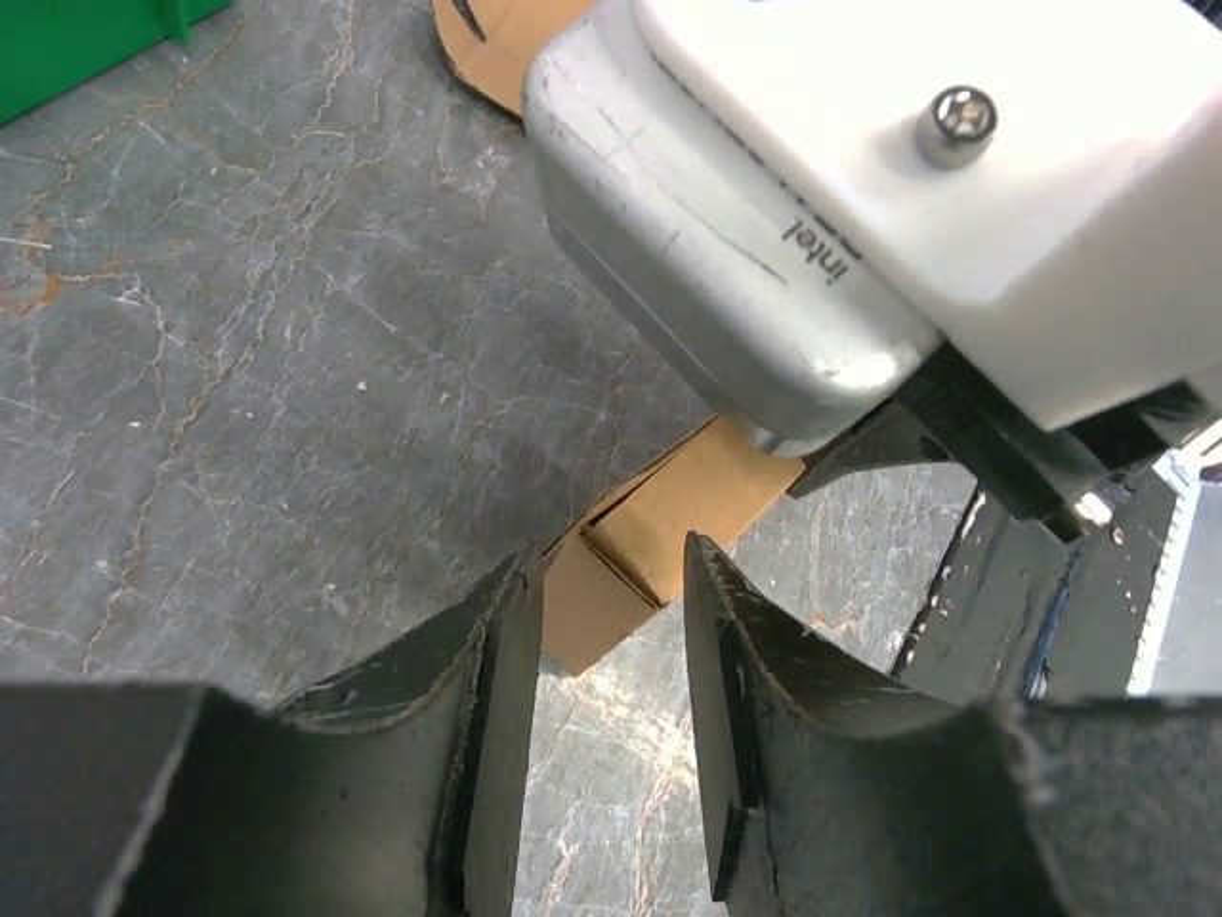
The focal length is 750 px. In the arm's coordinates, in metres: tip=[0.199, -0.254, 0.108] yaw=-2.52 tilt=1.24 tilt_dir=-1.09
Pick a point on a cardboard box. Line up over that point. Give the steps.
Cardboard box: at (617, 564)
Spot straight below the gripper: (493, 620)
Gap right in the picture ≈ 0.010 m
Gap up in the picture ≈ 0.003 m
Picture right, in the arm's axes = (cos(yaw), sin(yaw)) = (cos(-2.52), sin(-2.52)) = (-0.813, -0.582)
Picture up, in the arm's axes = (-sin(yaw), cos(yaw)) = (0.582, -0.813)
Move = gap right · picture right + gap up · picture up = 0.010 · (-0.813, -0.582) + 0.003 · (0.582, -0.813) = (-0.006, -0.008) m
Goal = tip + move = (0.199, -0.254) + (-0.006, -0.008) = (0.193, -0.262) m
Length of the move = √((-0.006)² + (-0.008)²) = 0.010 m
Lined up already (within 0.02 m)? 0.010 < 0.02, so yes
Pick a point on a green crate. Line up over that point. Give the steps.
Green crate: at (58, 42)
Spot straight below the gripper: (493, 620)
Gap right in the picture ≈ -0.137 m
Gap up in the picture ≈ 0.145 m
Picture right, in the arm's axes = (cos(yaw), sin(yaw)) = (cos(-2.52), sin(-2.52)) = (-0.813, -0.582)
Picture up, in the arm's axes = (-sin(yaw), cos(yaw)) = (0.582, -0.813)
Move = gap right · picture right + gap up · picture up = -0.137 · (-0.813, -0.582) + 0.145 · (0.582, -0.813) = (0.196, -0.038) m
Goal = tip + move = (0.199, -0.254) + (0.196, -0.038) = (0.395, -0.292) m
Length of the move = √(0.196² + (-0.038)²) = 0.200 m
Lined up already (within 0.02 m)? 0.200 ≥ 0.02, so no
